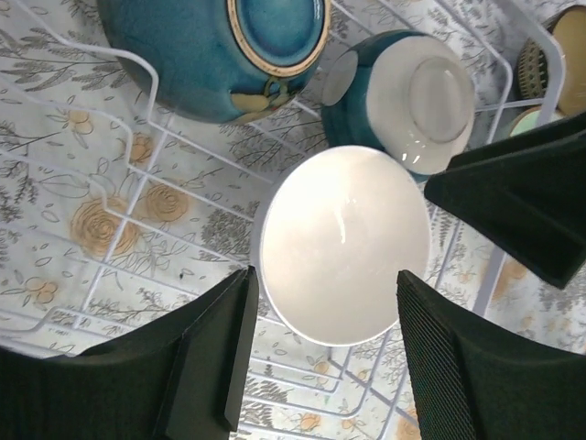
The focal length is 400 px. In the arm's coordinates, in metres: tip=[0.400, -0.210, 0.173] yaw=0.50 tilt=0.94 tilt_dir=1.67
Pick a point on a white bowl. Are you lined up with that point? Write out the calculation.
White bowl: at (343, 231)
Where the gripper would land, going straight down: (265, 255)
Error right in the picture ≈ 0.051 m
Error up in the picture ≈ 0.011 m
Picture right, in the arm's axes = (cos(yaw), sin(yaw)) = (cos(0.50), sin(0.50)) = (0.878, 0.479)
Picture up, in the arm's axes = (-sin(yaw), cos(yaw)) = (-0.479, 0.878)
Move = error right × picture right + error up × picture up = 0.051 × (0.878, 0.479) + 0.011 × (-0.479, 0.878) = (0.040, 0.034) m
Target = tip + move = (0.400, -0.210) + (0.040, 0.034) = (0.440, -0.176) m
Distance to move = √(0.040² + 0.034²) = 0.052 m
Lined up (within 0.02 m)? 0.052 ≥ 0.02, so no
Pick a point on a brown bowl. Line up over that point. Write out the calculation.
Brown bowl: at (578, 27)
Where the gripper would land, going straight down: (265, 255)
Error right in the picture ≈ 0.324 m
Error up in the picture ≈ 0.200 m
Picture right, in the arm's axes = (cos(yaw), sin(yaw)) = (cos(0.50), sin(0.50)) = (0.878, 0.479)
Picture up, in the arm's axes = (-sin(yaw), cos(yaw)) = (-0.479, 0.878)
Move = error right × picture right + error up × picture up = 0.324 × (0.878, 0.479) + 0.200 × (-0.479, 0.878) = (0.189, 0.331) m
Target = tip + move = (0.400, -0.210) + (0.189, 0.331) = (0.589, 0.121) m
Distance to move = √(0.189² + 0.331²) = 0.381 m
Lined up before moving (within 0.02 m)? 0.381 ≥ 0.02, so no
